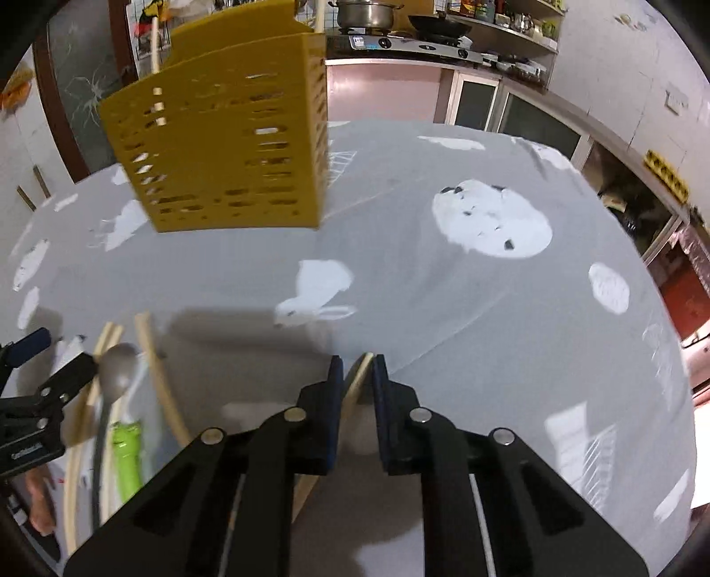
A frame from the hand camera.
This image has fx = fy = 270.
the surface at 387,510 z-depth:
3.6 inches
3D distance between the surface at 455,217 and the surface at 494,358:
4.3 inches
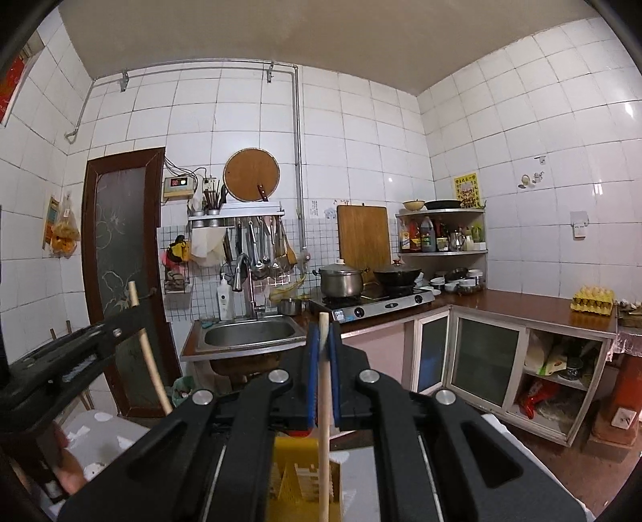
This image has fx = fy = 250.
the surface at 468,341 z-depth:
50.8 inches
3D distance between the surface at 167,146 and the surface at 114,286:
38.6 inches
